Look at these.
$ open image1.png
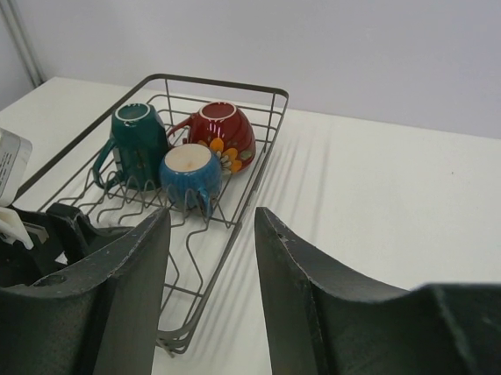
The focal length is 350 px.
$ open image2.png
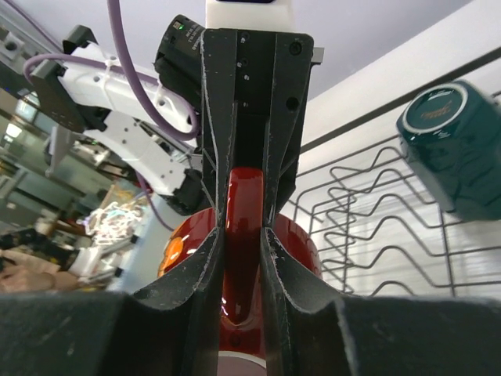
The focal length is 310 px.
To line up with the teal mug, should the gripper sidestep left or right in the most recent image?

right

